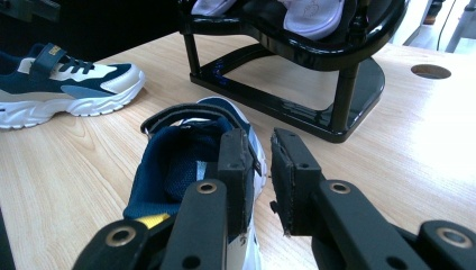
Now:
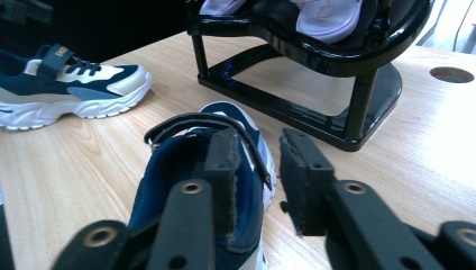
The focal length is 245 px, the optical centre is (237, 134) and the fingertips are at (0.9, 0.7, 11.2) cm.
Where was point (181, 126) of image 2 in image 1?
[176, 116]
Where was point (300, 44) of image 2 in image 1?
[287, 41]
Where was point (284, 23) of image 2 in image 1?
[272, 21]
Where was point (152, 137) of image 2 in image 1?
[148, 127]
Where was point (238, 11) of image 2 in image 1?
[229, 11]
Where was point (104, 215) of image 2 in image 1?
[101, 207]
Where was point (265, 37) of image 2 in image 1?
[254, 35]
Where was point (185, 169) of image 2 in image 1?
[180, 159]
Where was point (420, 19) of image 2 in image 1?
[396, 17]
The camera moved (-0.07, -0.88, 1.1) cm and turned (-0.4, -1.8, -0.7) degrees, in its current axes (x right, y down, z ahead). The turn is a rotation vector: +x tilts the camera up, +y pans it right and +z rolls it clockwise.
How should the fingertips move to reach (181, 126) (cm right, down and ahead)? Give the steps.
Match in image 1: (176, 116)
Lens distortion: small
Corrected for the turn = (176, 116) rotated by (0.4, 1.8, 0.7) degrees = (184, 114)
Disparity in y = 114 - 126 = -12 px
Pixels from centre = 114 - 134 = -20 px
Depth = (focal length · move down - pixels from centre · move ahead) / disparity = (245 · (-0.88) - (-20) · 1.1) / (-12) = (-215.6 - (-22)) / (-12) = -193.6 / (-12) = 16.1 cm
Right of the camera = (x - centre x) · depth / focal length = (181 - 237) · 16.1 / 245 = -3.7 cm
Down from the camera = (y - centre y) · depth / focal length = (126 - 134) · 16.1 / 245 = -0.5 cm
From the fingertips = (right, down, depth) - fingertips = (-3.7, -0.5, 16.1) - (0.9, 0.7, 11.2) = (-4.6, -1.2, 4.9) cm
Is that point where the fingertips would close? no
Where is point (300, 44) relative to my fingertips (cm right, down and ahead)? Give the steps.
Match in image 1: (287, 41)
Lens distortion: small
Corrected for the turn = (287, 41) rotated by (0.4, 1.8, 0.7) degrees = (296, 39)
Disparity in y = 39 - 44 = -5 px, too small to triangulate
Depth by eye ≈ 21.6 cm
Right of the camera = (x - centre x) · depth / focal length = (300 - 237) · 21.6 / 245 = 5.6 cm
Down from the camera = (y - centre y) · depth / focal length = (44 - 134) · 21.6 / 245 = -7.9 cm
From the fingertips = (right, down, depth) - fingertips = (5.6, -7.9, 21.6) - (0.9, 0.7, 11.2) = (4.7, -8.6, 10.4) cm
Is that point where the fingertips would close? no
